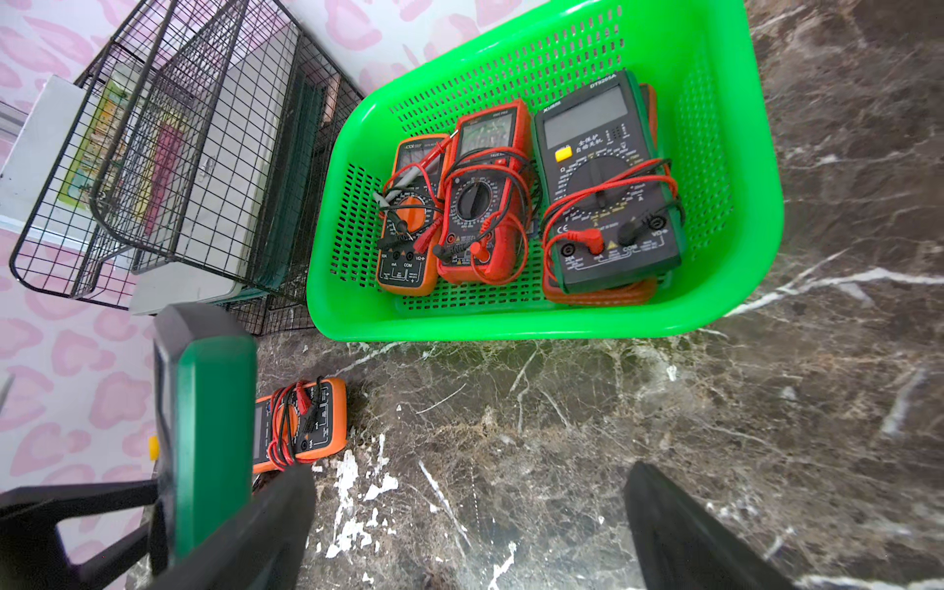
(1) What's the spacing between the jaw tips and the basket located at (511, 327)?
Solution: The basket located at (511, 327) sits 0.136m from the gripper's fingertips.
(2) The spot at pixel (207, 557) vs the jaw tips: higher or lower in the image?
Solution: The spot at pixel (207, 557) is lower in the image.
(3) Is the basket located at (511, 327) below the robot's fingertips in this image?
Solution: No.
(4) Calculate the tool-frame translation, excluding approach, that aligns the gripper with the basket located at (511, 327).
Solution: To center the basket located at (511, 327) on the tool axis, the gripper moves 0.028m to the right and 0.030m down.
